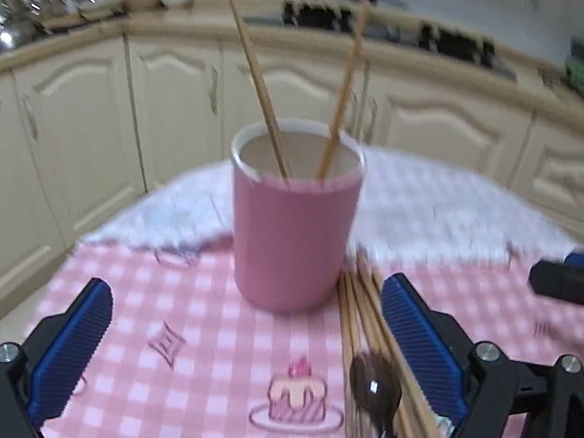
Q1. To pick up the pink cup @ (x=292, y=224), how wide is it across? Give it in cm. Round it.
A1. 7 centimetres.

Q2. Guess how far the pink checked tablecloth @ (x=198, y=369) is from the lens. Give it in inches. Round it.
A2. 8 inches.

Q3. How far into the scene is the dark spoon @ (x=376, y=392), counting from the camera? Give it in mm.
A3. 153 millimetres.

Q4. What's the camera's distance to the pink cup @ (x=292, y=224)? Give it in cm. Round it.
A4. 19 centimetres.

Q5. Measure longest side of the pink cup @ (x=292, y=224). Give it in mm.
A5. 134 millimetres.

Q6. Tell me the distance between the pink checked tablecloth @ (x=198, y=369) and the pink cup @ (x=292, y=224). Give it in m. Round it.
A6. 0.11 metres.

